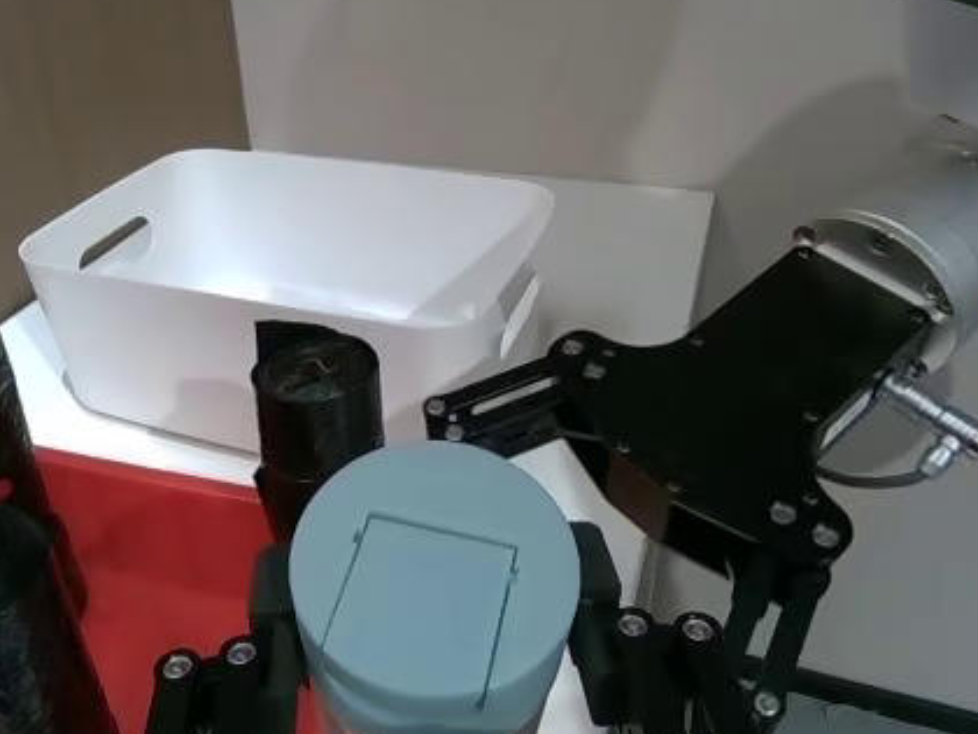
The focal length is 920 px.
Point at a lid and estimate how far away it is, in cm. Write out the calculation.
Location: (434, 609)
Endpoints: (293, 611), (579, 589)
Apparent size = sqrt((579 - 293)^2 + (611 - 589)^2) = 287 px
True size: about 4.9 cm
Depth = focal length * true size / apparent size = 920 * 4.9 / 287 = 15.7 cm
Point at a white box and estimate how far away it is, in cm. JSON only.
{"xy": [322, 271], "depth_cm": 69.9}
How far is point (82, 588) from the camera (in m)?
0.453
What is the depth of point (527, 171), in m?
0.916
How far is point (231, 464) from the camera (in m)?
0.552
